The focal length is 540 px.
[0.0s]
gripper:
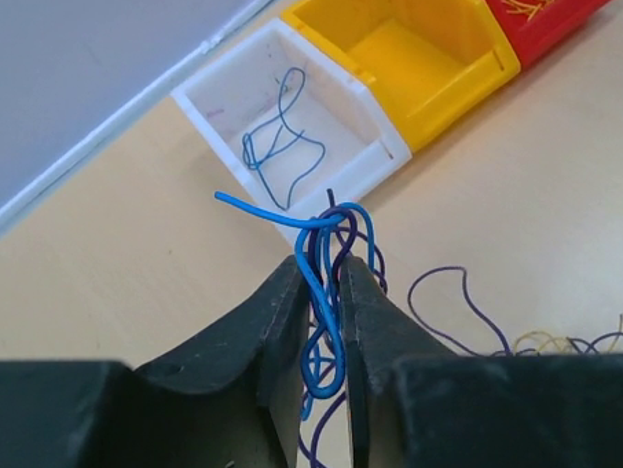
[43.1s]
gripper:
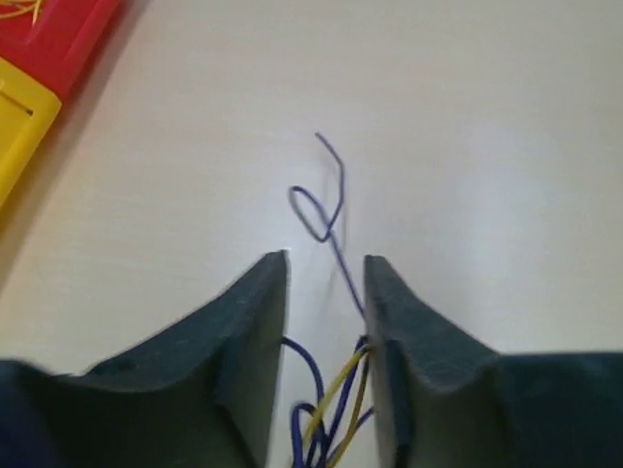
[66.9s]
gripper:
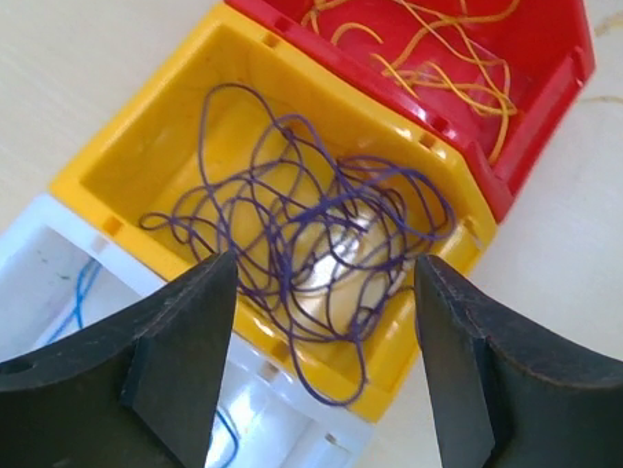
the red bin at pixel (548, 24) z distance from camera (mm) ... 287
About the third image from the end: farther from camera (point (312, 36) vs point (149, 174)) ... point (149, 174)
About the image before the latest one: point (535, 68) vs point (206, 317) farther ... point (535, 68)
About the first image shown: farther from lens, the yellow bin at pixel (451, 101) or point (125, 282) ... point (125, 282)
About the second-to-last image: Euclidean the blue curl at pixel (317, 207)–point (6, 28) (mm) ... 221
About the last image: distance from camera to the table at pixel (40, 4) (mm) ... 341
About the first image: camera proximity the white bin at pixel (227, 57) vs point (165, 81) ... white bin at pixel (227, 57)
